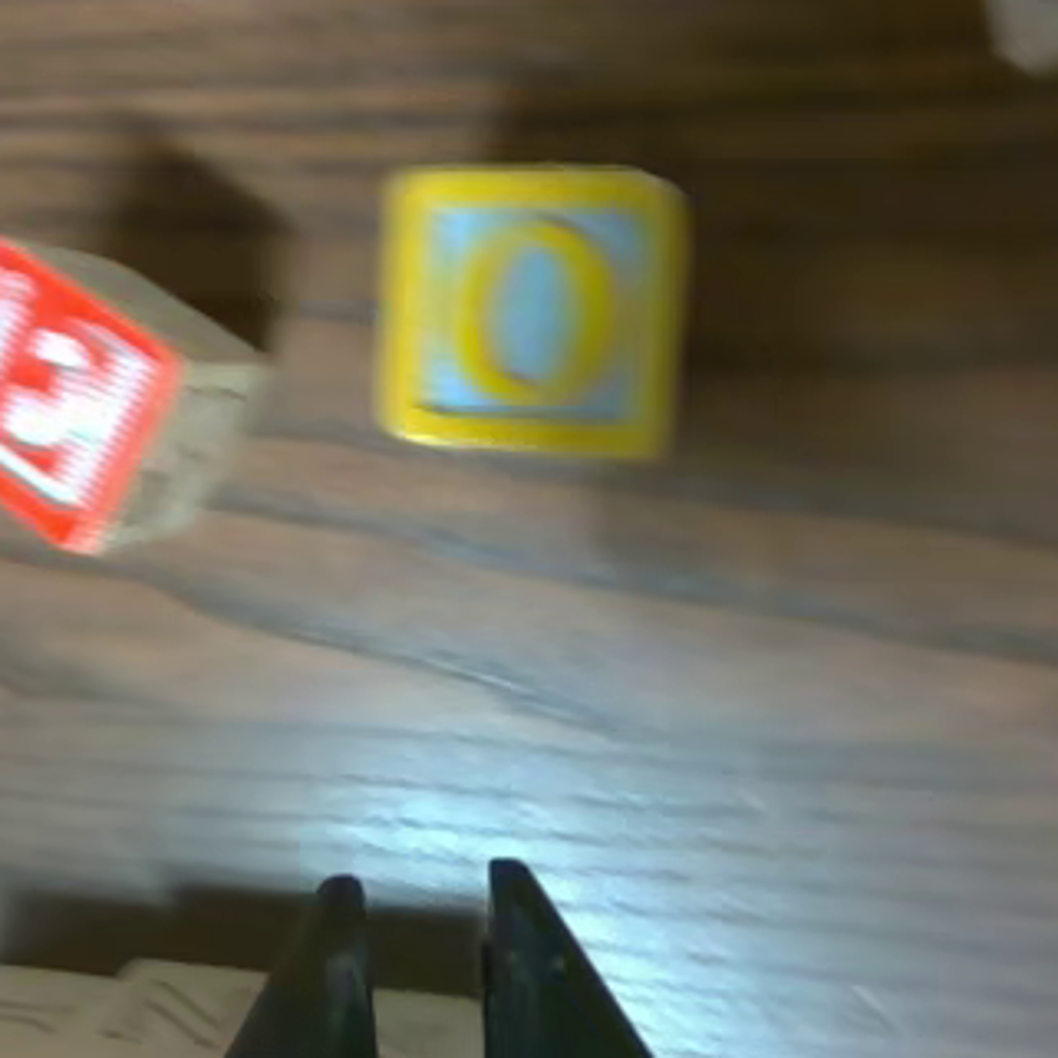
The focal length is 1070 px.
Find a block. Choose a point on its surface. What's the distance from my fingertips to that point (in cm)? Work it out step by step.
Where the fingertips would meet: at (391, 964), depth ≈ 9.5 cm
Block: at (532, 252), depth ≈ 11.4 cm
Forward = object depth - fingertip depth = 11.4 - 9.5 = 1.9 cm
Right of the fingertips ≈ 1.5 cm
Down from the fingertips ≈ -6.9 cm
Total distance = √(forward² + right² + down²) = √(1.9² + 1.5² + (-6.9)²) = 7.3 cm
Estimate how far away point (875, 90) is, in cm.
13.1
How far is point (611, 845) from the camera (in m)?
0.154
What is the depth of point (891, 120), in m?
0.131
